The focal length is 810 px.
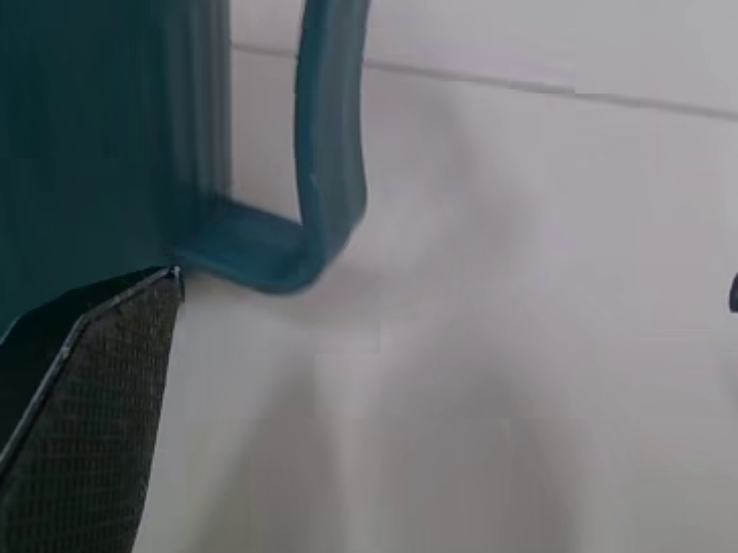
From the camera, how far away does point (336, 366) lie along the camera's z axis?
145mm

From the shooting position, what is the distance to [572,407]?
5.54 inches

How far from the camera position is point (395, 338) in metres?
0.15

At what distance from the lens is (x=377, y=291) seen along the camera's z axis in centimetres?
15.9

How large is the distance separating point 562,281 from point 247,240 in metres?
0.07

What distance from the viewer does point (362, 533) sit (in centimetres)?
12.2

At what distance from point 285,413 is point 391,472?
21mm

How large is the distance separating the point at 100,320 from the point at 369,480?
6.5cm

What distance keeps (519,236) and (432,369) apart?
0.148 ft

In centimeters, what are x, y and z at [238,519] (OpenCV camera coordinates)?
(-2.0, 3.7, 12.2)

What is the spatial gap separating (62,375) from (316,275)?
0.241 ft

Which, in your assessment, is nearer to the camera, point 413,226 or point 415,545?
point 415,545

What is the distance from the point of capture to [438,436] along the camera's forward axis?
135mm

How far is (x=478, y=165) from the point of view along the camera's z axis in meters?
0.20

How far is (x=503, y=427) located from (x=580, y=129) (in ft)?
0.34

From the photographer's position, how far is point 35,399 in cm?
6.5

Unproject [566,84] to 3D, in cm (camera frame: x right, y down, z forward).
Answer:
(5.7, -5.5, 22.9)

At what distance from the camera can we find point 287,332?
14.9 cm

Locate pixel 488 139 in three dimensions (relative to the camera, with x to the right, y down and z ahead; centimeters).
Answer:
(3.1, -3.5, 20.4)
